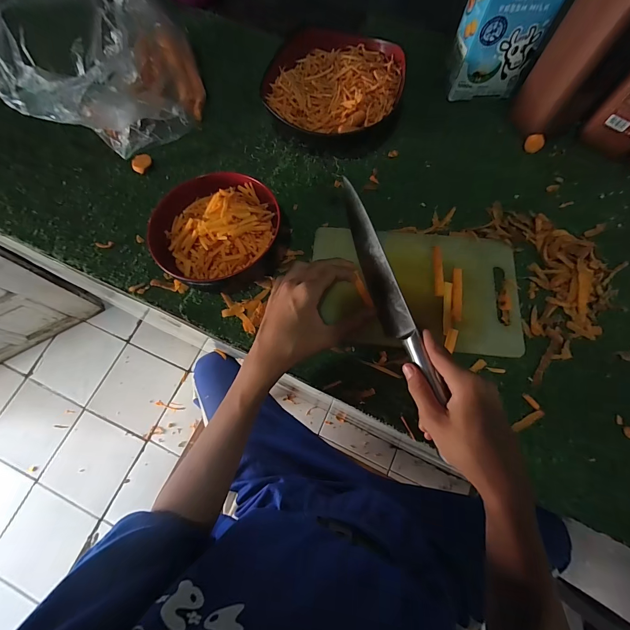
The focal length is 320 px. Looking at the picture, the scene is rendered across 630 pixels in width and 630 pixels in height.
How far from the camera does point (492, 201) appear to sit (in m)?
0.429

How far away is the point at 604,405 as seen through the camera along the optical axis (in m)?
0.352

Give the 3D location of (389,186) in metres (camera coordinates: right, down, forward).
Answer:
(0.102, -0.177, 0.438)

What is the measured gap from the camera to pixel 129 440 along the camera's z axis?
4.325 ft

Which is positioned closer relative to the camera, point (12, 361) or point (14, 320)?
point (14, 320)

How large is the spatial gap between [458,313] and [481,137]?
0.935ft

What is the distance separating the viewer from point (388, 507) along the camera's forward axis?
1.552 ft

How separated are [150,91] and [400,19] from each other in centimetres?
43.7

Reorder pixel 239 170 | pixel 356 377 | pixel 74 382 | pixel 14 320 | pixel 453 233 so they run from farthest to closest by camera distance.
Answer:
pixel 74 382, pixel 14 320, pixel 239 170, pixel 453 233, pixel 356 377

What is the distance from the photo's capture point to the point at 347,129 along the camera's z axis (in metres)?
0.396

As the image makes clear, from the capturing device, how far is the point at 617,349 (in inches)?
14.64

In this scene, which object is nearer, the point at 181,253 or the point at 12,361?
the point at 181,253

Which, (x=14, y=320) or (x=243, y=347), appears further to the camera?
(x=14, y=320)

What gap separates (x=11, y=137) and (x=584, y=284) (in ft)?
2.607

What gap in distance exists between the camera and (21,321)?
1278mm

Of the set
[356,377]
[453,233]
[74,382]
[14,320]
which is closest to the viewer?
[356,377]

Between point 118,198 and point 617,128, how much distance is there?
672 mm

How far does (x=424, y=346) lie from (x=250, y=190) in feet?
0.872

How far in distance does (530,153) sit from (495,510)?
462 millimetres

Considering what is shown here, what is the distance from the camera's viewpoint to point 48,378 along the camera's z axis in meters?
1.409

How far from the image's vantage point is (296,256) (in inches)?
15.82

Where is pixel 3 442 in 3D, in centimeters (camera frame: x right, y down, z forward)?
(-131.9, 53.9, 135.3)

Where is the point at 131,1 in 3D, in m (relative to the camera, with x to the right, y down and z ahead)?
(-0.248, -0.423, 0.431)
